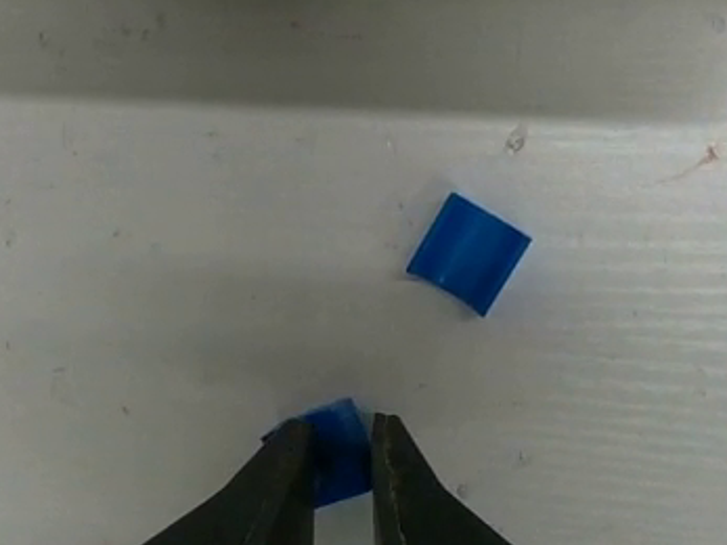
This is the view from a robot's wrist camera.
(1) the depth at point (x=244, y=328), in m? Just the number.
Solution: 0.156
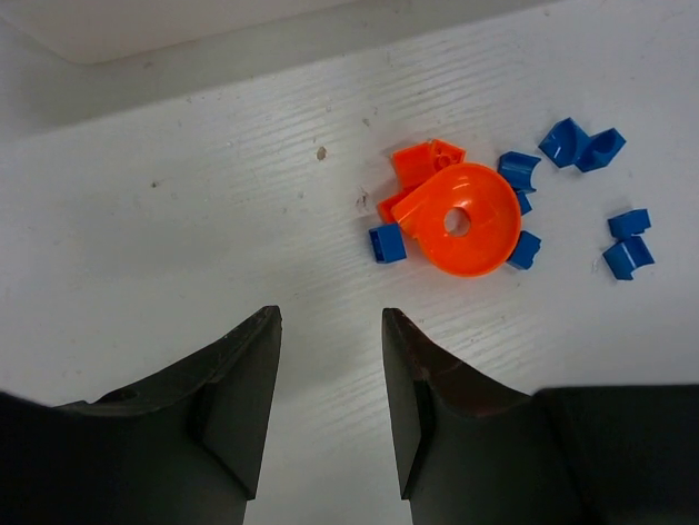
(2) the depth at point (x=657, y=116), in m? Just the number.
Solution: 0.216
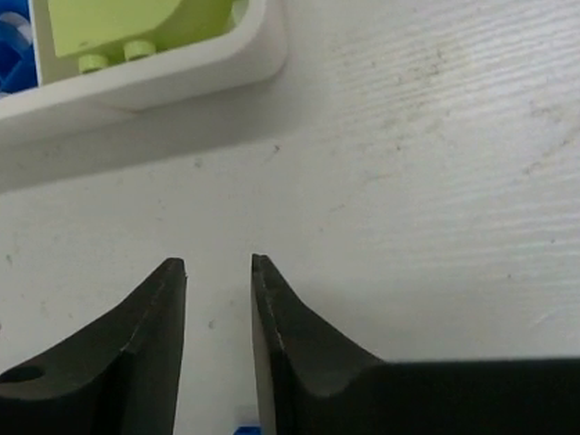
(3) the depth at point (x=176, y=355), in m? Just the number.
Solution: 0.133
